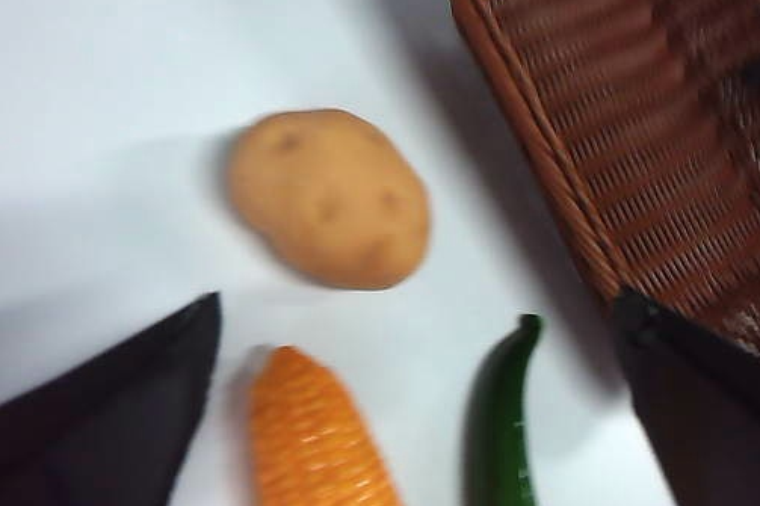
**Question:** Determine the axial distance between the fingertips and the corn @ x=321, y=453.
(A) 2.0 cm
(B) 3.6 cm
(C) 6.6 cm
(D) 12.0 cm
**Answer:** (C) 6.6 cm

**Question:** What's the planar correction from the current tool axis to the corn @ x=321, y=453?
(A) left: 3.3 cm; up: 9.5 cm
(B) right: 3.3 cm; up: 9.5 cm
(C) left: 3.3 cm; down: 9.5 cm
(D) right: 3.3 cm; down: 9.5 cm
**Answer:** (C) left: 3.3 cm; down: 9.5 cm

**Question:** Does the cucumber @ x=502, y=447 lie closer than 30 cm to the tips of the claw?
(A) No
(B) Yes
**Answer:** (B) Yes

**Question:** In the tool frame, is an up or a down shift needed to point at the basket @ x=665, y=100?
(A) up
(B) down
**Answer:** (B) down

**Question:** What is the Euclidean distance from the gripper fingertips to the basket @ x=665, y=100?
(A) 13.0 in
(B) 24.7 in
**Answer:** (A) 13.0 in

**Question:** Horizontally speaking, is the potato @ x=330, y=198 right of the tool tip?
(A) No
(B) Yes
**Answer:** (A) No

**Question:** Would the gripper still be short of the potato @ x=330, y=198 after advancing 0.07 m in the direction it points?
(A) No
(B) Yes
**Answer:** (B) Yes

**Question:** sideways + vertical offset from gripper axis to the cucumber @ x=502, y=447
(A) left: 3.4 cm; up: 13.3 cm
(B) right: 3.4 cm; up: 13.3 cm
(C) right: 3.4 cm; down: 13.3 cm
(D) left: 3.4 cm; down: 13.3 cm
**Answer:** (C) right: 3.4 cm; down: 13.3 cm

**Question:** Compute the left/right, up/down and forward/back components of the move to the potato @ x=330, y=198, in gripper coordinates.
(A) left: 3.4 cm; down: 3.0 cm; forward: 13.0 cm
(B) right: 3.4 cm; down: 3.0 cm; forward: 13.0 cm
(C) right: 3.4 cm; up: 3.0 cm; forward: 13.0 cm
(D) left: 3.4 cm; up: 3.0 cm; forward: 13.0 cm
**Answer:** (A) left: 3.4 cm; down: 3.0 cm; forward: 13.0 cm

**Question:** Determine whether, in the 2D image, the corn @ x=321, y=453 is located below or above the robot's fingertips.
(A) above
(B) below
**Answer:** (B) below

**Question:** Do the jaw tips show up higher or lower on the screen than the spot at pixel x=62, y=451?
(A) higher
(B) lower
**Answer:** (A) higher

